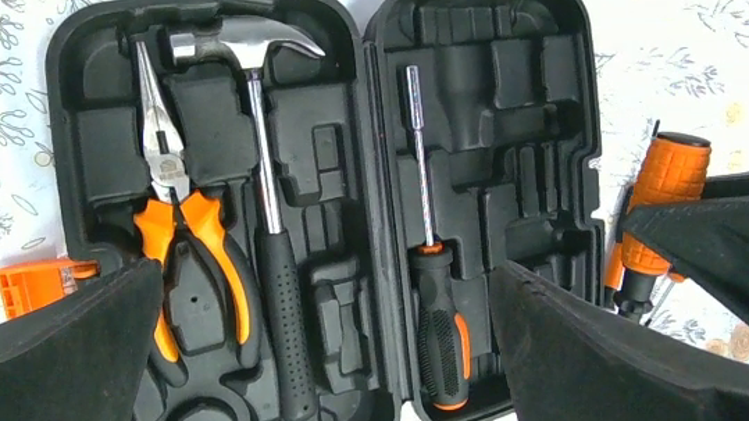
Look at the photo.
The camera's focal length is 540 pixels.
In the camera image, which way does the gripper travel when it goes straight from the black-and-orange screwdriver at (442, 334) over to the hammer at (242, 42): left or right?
left

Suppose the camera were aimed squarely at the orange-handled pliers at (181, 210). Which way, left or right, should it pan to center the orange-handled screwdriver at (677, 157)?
right

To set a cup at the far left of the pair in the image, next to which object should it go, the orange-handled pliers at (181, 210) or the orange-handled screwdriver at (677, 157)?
the orange-handled pliers

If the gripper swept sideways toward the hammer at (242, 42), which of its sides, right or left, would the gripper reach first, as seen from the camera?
right

